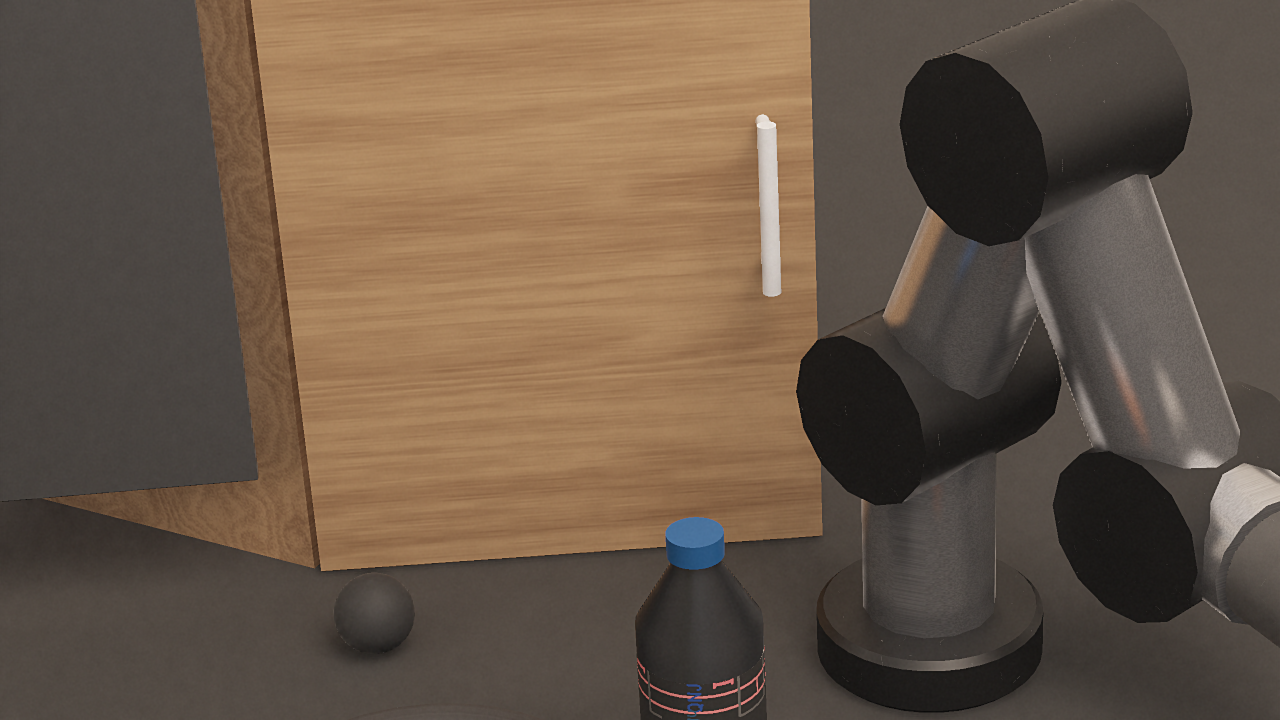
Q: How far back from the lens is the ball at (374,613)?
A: about 1.64 m
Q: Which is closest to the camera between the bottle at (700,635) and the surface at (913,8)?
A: the bottle at (700,635)
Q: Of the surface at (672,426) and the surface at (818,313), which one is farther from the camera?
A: the surface at (818,313)
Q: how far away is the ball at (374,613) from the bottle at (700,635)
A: about 0.28 m
